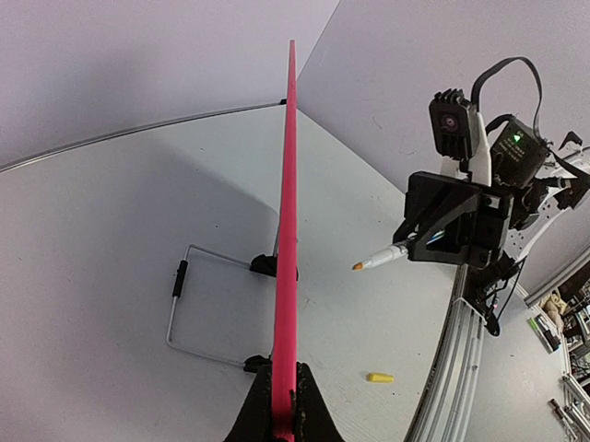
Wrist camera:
Need the farther of the spot at pixel x=439, y=60 and the spot at pixel x=442, y=360 from the camera. -> the spot at pixel x=439, y=60
Could you figure out which of the spot at pixel x=451, y=192 and the spot at pixel x=257, y=294 is farther away? -> the spot at pixel x=257, y=294
Guess how far the spot at pixel x=157, y=387 is from the lens. -> approximately 28.8 cm
Give the 3D distance separating the spot at pixel x=257, y=294 and the spot at pixel x=157, y=387. -> approximately 19.5 cm
